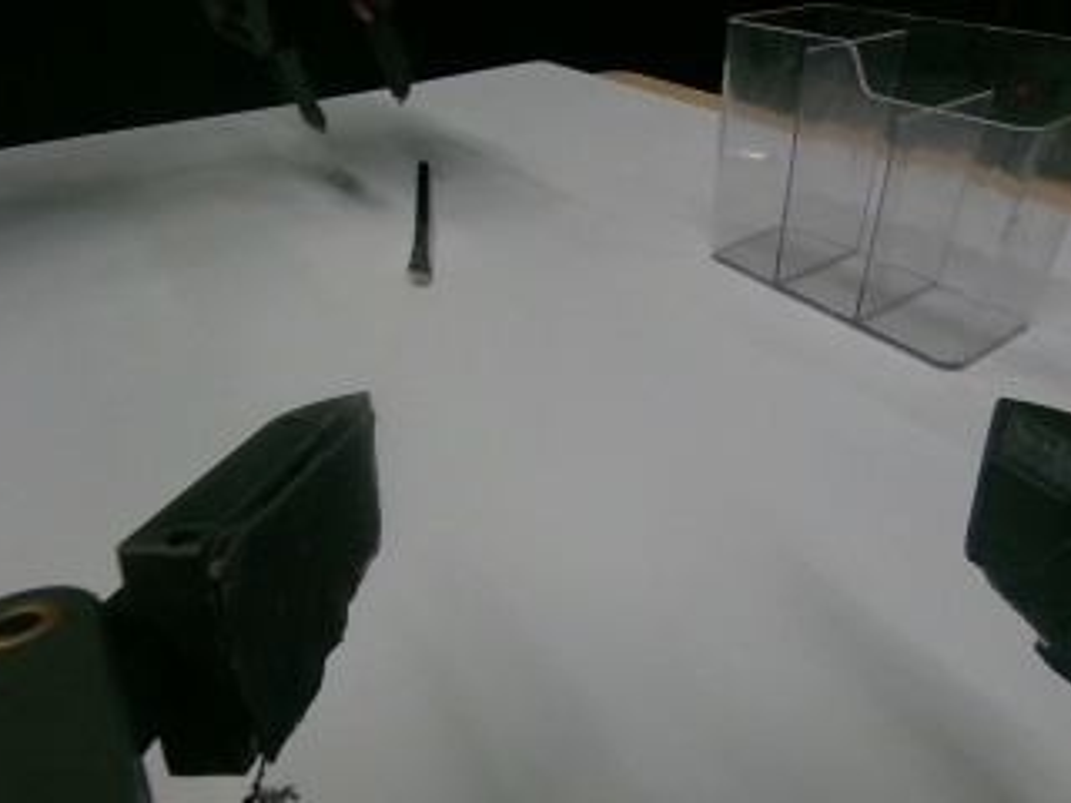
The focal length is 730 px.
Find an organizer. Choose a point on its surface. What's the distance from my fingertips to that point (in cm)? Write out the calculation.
Where the fingertips would meet: at (658, 443), depth ≈ 11.2 cm
Organizer: at (915, 125), depth ≈ 23.6 cm
Ahead = object depth - fingertip depth = 23.6 - 11.2 = 12.4 cm
Right of the fingertips ≈ 9.3 cm
Down from the fingertips ≈ -9.6 cm
Distance = sqrt(ahead^2 + right^2 + down^2) = sqrt(12.4^2 + 9.3^2 + (-9.6)^2) = 18.2 cm
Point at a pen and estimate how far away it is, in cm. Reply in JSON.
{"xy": [423, 272], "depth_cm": 32.6}
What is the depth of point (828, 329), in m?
0.286
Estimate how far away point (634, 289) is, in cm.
31.6
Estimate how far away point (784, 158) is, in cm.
28.4
